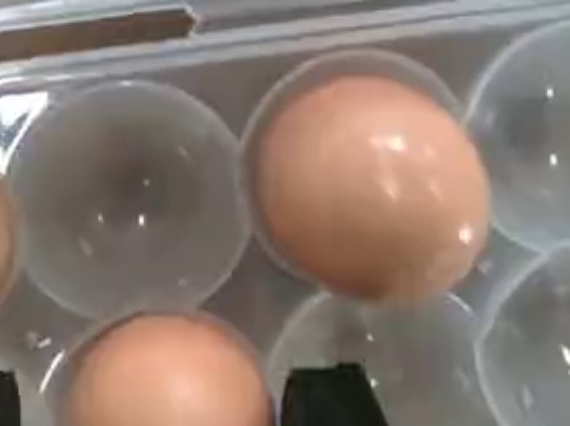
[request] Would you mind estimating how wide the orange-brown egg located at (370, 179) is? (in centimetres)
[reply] approximately 4.4cm
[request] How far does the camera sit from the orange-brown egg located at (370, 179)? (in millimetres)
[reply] approximately 143mm
